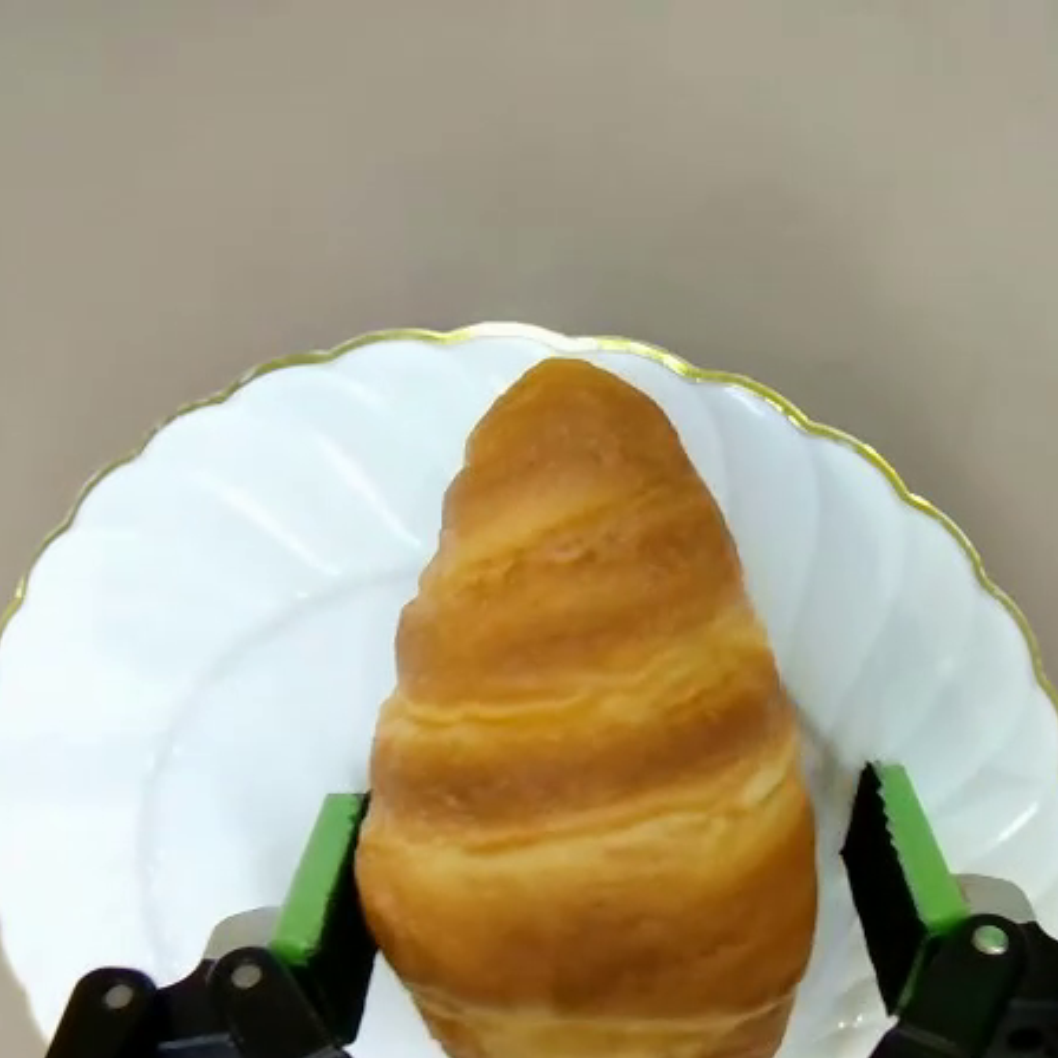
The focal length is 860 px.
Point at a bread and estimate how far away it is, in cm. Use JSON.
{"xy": [584, 863], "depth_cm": 10.4}
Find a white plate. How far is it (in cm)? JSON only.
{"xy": [190, 683], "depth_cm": 14.4}
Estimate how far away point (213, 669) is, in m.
0.144
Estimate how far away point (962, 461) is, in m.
0.140
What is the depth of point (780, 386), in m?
0.140
